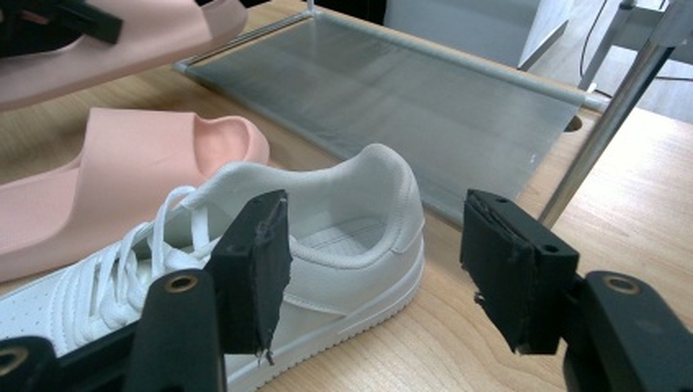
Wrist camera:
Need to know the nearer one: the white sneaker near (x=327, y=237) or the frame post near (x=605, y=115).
Looks like the frame post.

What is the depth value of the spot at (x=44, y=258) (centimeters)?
Estimated at 25.7 centimeters.

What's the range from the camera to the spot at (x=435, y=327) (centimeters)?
That's 23.3 centimeters.

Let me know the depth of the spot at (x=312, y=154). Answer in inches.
That's 14.0 inches.

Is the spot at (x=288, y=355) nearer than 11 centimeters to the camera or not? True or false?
false

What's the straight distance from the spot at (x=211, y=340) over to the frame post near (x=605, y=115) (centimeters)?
Around 20.2 centimeters, point to point.

